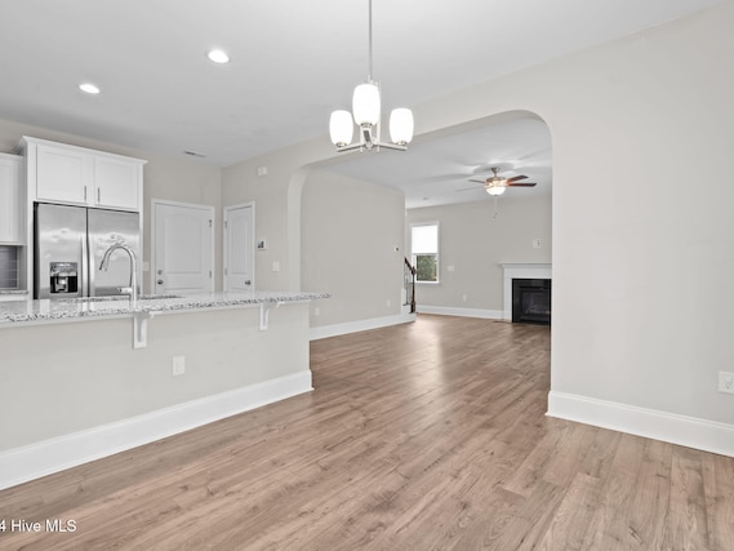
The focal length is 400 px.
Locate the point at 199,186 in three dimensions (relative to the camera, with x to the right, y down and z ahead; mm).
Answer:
(-2547, -1353, 6046)

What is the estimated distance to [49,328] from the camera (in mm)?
2194

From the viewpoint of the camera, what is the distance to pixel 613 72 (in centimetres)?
277

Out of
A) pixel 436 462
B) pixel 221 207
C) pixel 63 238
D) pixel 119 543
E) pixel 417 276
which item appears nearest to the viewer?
pixel 119 543

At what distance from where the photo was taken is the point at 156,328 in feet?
8.73

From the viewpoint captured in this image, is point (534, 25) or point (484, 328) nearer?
point (534, 25)

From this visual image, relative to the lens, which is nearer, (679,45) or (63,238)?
(679,45)

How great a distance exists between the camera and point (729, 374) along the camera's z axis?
93.2 inches

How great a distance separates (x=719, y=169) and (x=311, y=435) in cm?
307

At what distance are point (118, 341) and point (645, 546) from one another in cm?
289

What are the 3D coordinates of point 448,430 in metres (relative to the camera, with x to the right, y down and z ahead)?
(0.56, 1.07, 2.73)

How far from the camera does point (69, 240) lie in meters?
4.26

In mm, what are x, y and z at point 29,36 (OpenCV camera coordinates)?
(-2351, -1661, 2782)

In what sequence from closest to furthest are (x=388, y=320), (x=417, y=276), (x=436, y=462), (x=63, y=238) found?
(x=436, y=462), (x=63, y=238), (x=388, y=320), (x=417, y=276)

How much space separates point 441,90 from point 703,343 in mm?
2759

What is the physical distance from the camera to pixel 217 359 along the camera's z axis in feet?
9.84

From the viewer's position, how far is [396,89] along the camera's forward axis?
3.54m

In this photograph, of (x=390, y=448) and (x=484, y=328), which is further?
(x=484, y=328)

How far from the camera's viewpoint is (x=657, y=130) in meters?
2.60

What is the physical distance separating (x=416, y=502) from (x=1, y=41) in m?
4.03

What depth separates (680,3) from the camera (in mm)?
2384

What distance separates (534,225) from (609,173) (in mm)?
5784

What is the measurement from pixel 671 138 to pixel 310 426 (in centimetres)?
310
